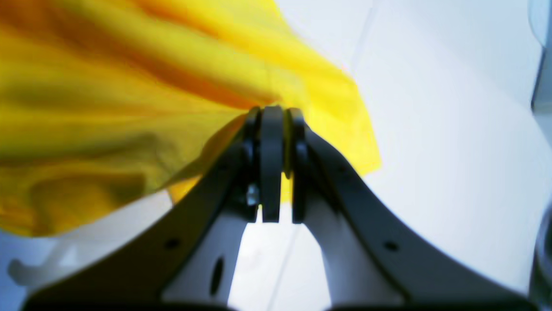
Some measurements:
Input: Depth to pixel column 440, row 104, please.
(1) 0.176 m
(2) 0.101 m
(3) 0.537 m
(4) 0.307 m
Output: 4
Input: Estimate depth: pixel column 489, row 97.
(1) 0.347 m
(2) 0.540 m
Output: 1
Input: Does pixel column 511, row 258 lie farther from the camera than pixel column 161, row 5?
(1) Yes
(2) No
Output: 1
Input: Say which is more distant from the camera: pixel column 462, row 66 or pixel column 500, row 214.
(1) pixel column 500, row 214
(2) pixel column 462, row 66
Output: 1
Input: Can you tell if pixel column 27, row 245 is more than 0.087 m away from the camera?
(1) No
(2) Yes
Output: 2
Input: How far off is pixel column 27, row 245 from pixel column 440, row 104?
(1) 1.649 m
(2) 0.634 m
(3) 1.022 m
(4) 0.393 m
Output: 4
